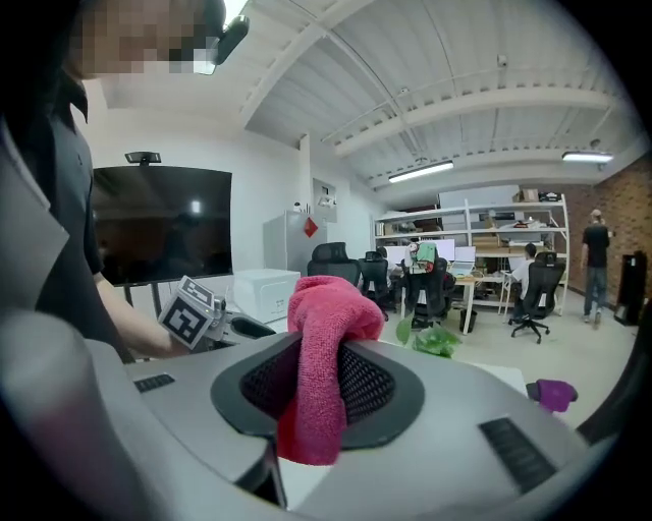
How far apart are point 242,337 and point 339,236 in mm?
2173

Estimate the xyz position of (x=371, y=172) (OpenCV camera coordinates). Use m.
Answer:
(1.042, -1.843, 3.007)

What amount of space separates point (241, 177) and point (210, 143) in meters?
0.508

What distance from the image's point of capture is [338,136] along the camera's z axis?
1953 millimetres

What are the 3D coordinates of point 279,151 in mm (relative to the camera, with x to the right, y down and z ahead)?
(-566, -1380, 1723)

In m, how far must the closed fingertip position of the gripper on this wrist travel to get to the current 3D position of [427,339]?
0.364

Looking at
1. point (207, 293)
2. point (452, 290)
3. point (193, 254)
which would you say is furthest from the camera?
point (452, 290)

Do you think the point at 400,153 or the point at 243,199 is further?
the point at 400,153

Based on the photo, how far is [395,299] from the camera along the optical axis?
2.422 metres

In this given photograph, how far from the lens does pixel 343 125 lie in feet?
5.545

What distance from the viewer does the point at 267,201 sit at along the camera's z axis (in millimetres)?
1656

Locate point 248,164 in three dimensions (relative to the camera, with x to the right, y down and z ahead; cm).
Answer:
(-84.0, -103.9, 146.1)

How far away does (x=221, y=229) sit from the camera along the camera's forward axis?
849 millimetres

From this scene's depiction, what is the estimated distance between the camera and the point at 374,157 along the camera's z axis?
2.418 meters

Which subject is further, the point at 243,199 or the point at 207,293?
the point at 243,199

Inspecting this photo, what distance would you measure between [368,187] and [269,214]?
2.528 meters

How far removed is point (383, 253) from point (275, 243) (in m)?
1.765

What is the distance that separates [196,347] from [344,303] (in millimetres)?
225

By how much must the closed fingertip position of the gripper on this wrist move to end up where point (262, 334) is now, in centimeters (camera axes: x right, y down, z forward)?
(-11.7, 10.5, 17.5)

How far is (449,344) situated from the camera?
25.2 centimetres

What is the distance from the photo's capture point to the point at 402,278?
1798 millimetres

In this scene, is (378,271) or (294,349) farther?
(378,271)

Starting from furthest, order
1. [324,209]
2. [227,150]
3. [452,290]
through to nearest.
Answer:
[324,209] > [452,290] > [227,150]

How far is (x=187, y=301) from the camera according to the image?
0.519ft

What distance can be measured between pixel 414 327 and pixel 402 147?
277.1 cm

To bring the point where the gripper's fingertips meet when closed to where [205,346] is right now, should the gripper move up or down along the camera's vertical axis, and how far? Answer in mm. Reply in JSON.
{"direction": "down", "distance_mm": 74}

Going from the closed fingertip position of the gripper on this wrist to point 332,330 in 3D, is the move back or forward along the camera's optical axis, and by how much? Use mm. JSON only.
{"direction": "back", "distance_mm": 20}
